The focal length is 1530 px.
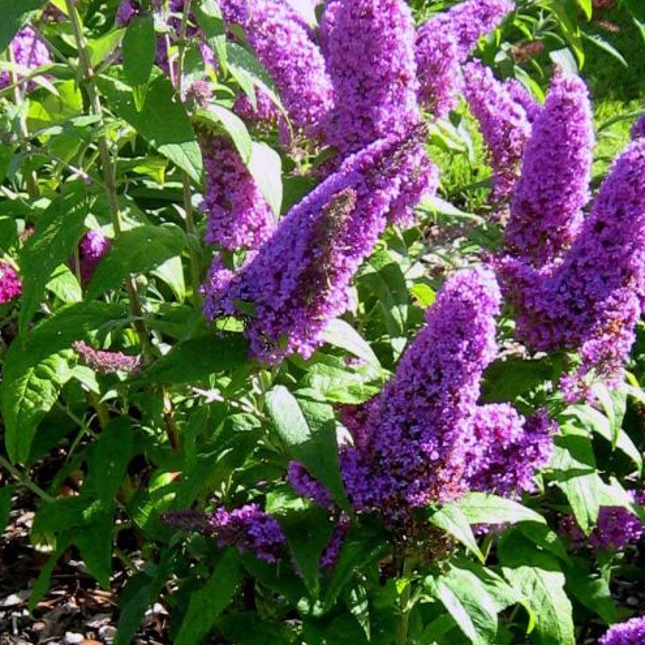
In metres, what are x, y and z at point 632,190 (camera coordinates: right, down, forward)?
(0.43, -0.18, 2.11)

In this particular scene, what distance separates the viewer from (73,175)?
3.01 m

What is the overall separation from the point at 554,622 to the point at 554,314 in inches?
23.9

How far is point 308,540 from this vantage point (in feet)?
7.45

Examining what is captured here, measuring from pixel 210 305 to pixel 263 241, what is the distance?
121mm

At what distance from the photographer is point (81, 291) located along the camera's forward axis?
9.12ft

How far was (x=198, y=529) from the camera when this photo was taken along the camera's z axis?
2.32m

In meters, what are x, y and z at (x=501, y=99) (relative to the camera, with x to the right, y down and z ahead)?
(0.30, -0.37, 2.56)

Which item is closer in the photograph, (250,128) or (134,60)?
(134,60)

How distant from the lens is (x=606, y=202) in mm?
2136

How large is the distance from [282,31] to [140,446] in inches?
33.4

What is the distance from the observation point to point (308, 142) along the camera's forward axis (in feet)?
8.07

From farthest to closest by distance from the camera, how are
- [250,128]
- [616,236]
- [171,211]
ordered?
[171,211] > [250,128] > [616,236]

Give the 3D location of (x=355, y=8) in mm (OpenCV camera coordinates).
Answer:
(48, -459, 2229)

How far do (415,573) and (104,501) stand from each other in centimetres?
65

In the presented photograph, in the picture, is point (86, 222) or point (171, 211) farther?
point (171, 211)

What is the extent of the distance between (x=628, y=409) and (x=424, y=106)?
1.04 metres

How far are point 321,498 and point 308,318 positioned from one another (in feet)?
0.93

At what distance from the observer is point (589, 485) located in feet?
8.08

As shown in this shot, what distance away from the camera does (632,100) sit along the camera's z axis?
20.5ft

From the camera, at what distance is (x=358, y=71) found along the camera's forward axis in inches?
88.2

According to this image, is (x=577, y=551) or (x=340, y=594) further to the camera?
(x=577, y=551)

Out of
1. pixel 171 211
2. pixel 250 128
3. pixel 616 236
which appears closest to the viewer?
pixel 616 236
